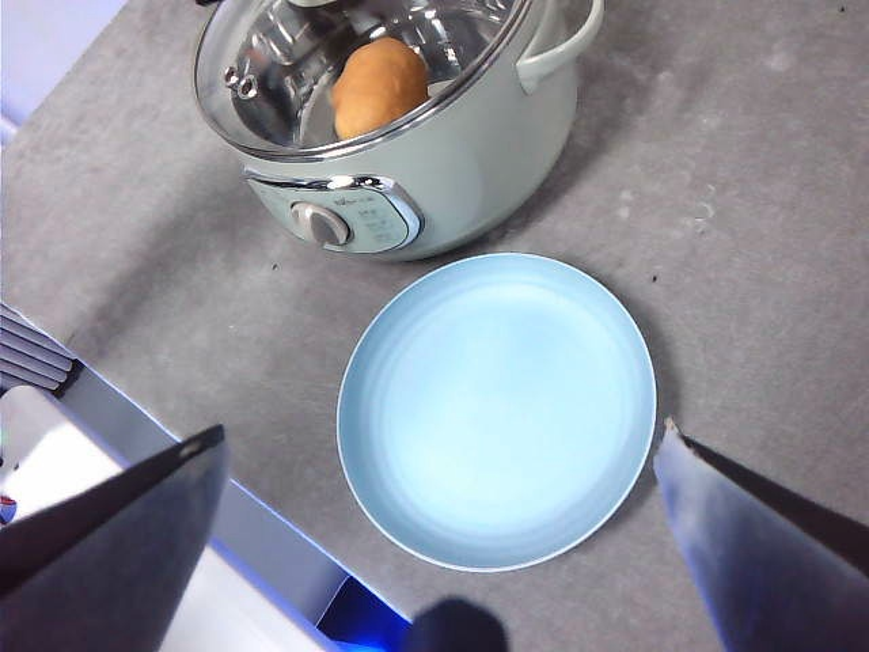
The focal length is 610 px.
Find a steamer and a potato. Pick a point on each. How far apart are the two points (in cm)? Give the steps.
Steamer: at (462, 177), depth ≈ 37.5 cm
Potato: at (380, 84), depth ≈ 40.1 cm
Difference across the image ≈ 8.4 cm
Depth difference = 40.1 - 37.5 = 2.6 cm
Distance = √(difference across the image² + depth difference²) = √(8.4² + 2.6²) = 8.8 cm
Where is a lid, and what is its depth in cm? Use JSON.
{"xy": [272, 68], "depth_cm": 43.3}
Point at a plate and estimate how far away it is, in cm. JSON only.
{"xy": [496, 408], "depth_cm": 39.1}
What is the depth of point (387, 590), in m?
0.373
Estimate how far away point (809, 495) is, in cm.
31.8
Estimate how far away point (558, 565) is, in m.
0.345
